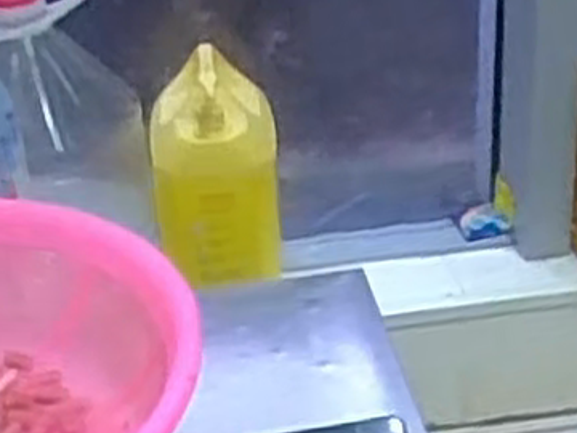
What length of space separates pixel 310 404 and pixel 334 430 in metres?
0.034

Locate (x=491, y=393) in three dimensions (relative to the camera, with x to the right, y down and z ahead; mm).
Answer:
(326, 285, 1924)

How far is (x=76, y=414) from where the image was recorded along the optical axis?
34.83 inches

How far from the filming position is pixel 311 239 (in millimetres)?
2012

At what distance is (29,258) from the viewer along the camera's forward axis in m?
0.916

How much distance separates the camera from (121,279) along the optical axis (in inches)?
34.88

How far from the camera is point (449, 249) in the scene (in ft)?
6.535

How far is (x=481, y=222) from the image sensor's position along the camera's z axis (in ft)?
6.621

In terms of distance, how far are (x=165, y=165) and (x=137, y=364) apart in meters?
0.765

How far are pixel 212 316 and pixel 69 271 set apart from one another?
5.29 inches

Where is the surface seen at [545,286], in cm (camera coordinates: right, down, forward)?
(40.7, 11.0, 189.3)

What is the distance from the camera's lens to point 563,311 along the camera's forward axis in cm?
189.1

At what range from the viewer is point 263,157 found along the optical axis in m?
1.722

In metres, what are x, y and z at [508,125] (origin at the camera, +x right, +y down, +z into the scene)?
(0.357, -0.146, 1.952)

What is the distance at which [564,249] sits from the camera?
1.983 meters

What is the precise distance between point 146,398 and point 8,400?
10.7cm
